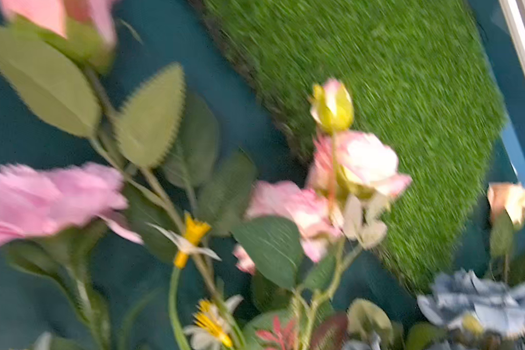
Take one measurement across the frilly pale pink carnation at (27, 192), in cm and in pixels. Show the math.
Real span ≈ 2.7 cm
Edges: (26, 166), (31, 237)
Span in pixels = √((31 − 26)² + (237 − 166)²) = 71 px
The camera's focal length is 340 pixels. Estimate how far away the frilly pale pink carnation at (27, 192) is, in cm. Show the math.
Distance from the camera = focal length × real span ÷ span in pixels = 340 × 2.7 ÷ 71 = 12.9 cm
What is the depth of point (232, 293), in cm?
22.2
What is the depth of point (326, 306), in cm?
23.4
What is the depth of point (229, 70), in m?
0.23
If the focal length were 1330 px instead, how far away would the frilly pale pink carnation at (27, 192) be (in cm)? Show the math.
Distance from the camera = focal length × real span ÷ span in pixels = 1330 × 2.7 ÷ 71 = 50.6 cm
